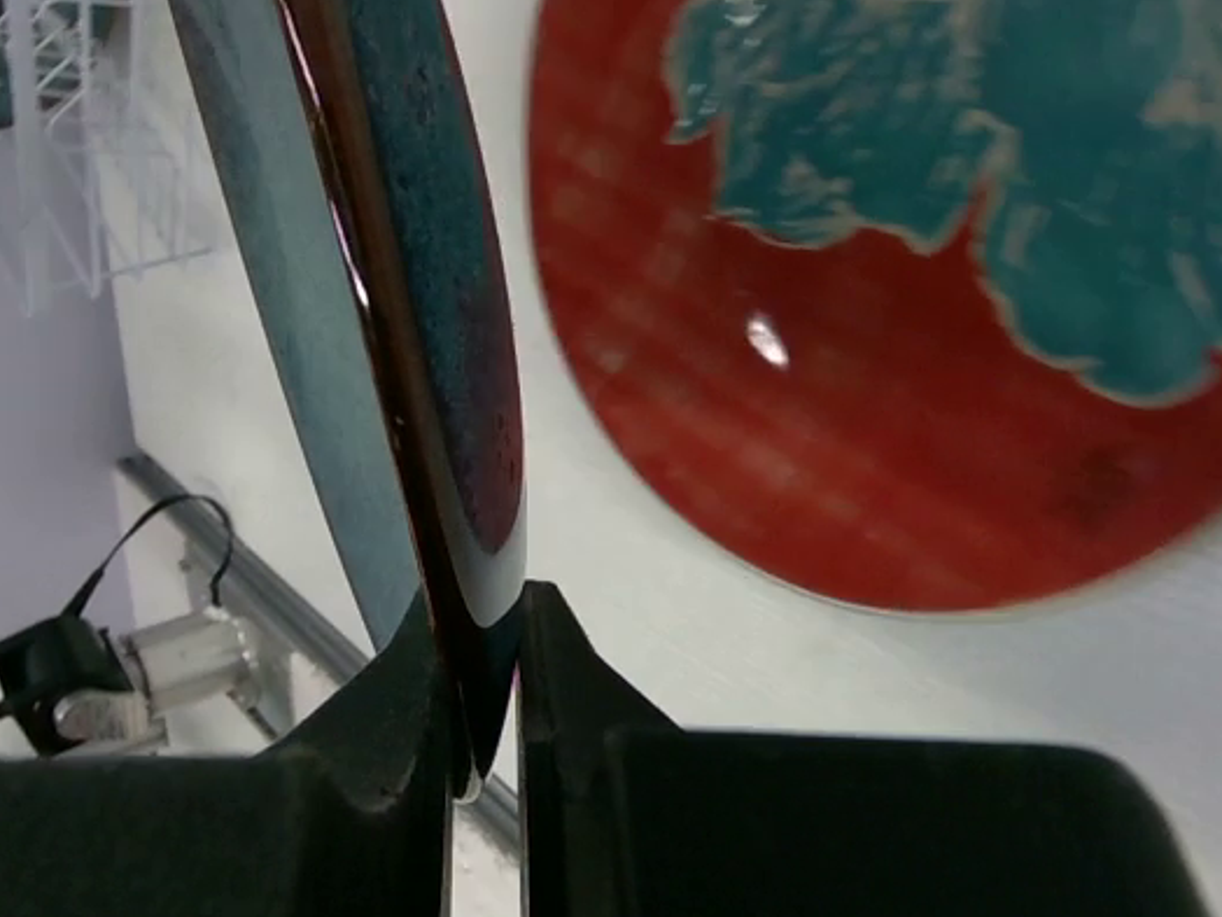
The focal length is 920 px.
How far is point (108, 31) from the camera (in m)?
0.648
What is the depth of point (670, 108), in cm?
25.5
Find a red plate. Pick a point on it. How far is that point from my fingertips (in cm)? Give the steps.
Where the fingertips would meet: pixel (482, 598), depth ≈ 14.9 cm
Red plate: pixel (833, 407), depth ≈ 23.3 cm
Ahead = object depth - fingertip depth = 23.3 - 14.9 = 8.4 cm
Right of the fingertips ≈ 8.8 cm
Down from the fingertips ≈ -3.5 cm
Distance = sqrt(ahead^2 + right^2 + down^2) = sqrt(8.4^2 + 8.8^2 + (-3.5)^2) = 12.7 cm
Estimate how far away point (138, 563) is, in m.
0.910
